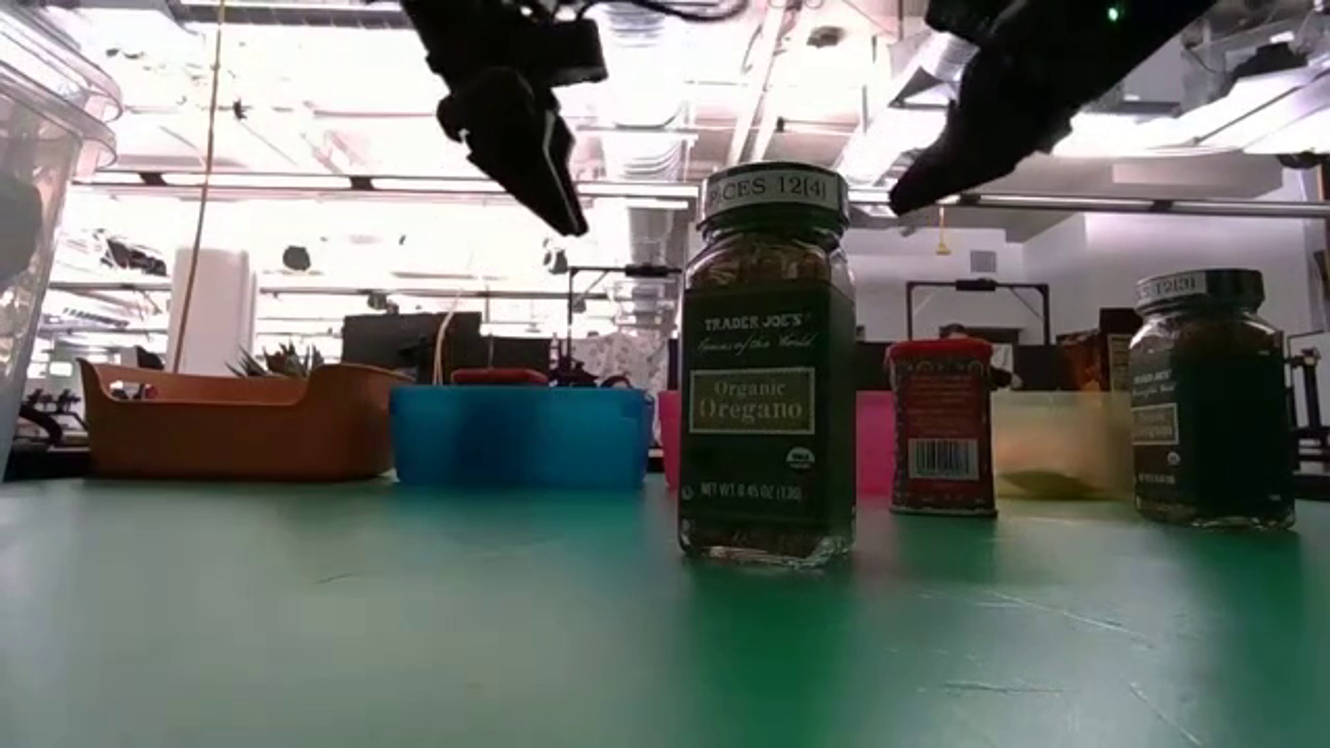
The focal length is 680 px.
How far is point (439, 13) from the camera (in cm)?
43.9
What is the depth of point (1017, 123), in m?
0.339
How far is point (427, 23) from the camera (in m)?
0.444
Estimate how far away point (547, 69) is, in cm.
44.9
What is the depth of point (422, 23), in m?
0.446
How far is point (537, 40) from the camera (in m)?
0.446
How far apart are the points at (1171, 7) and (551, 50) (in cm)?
34.6
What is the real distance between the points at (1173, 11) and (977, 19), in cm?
9.0
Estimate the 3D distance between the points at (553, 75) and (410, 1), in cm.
10.1
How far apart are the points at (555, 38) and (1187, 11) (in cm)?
35.3
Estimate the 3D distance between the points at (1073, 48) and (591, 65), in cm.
28.1
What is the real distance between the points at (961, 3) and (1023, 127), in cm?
8.4
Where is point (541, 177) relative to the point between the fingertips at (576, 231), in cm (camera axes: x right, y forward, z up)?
-1.7, -4.8, 2.5
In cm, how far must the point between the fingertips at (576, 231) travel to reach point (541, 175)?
5.8
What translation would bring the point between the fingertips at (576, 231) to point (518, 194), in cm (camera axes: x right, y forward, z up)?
-3.2, -4.7, 1.5
